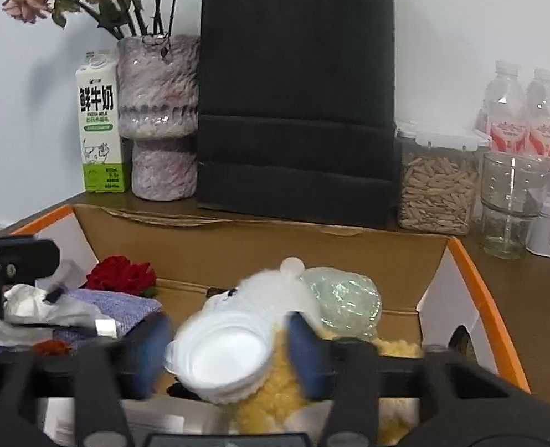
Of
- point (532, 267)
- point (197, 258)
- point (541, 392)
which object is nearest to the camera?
point (541, 392)

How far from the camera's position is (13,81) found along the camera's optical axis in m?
0.742

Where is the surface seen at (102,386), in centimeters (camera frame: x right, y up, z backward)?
(-3.3, -3.2, -7.0)

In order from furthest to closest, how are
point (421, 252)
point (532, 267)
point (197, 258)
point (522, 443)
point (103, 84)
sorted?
point (103, 84)
point (532, 267)
point (197, 258)
point (421, 252)
point (522, 443)

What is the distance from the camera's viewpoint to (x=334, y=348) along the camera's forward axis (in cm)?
10.2

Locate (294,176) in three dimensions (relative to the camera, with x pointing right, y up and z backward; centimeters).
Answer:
(2.5, 5.8, -51.7)

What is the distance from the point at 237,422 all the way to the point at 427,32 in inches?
21.73

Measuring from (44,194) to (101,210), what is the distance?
595 millimetres

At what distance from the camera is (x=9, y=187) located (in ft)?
2.784

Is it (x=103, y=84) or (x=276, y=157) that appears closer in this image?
(x=276, y=157)

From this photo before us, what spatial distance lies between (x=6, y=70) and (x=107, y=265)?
2.416 feet

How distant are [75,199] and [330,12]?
1.527 ft

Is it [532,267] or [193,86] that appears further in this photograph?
[193,86]

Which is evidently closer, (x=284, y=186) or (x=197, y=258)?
(x=197, y=258)

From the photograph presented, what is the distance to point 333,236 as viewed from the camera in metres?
0.308

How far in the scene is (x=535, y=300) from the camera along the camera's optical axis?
1.112 feet

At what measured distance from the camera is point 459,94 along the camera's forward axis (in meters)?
0.528

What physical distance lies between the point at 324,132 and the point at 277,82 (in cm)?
8.4

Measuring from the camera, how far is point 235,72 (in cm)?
50.2

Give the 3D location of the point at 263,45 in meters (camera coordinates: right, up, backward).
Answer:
(-0.011, 0.221, -0.481)

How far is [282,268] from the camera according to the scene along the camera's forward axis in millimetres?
238

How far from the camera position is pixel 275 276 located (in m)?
0.231

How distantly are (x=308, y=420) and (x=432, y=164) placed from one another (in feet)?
1.300
